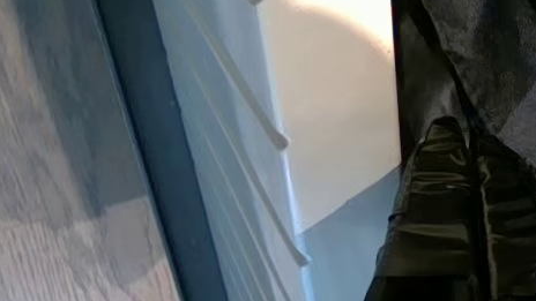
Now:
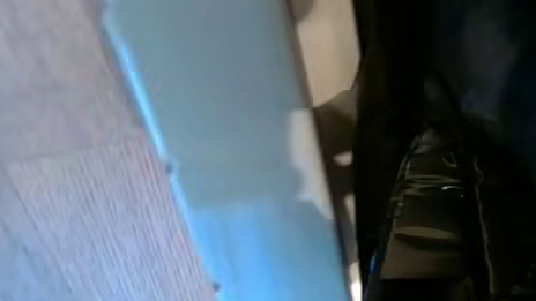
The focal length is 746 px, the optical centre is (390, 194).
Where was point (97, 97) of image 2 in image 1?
out of view
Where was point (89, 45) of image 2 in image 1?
out of view
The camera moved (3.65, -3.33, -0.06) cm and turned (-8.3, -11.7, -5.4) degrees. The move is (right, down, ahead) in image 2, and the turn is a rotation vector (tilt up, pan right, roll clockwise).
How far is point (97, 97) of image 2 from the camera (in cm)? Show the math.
Match in image 1: out of view, so can't triangulate
Depth by eye ≈ 53.8 cm
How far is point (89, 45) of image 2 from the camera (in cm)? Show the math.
Match in image 1: out of view, so can't triangulate
Depth by eye ≈ 51.3 cm
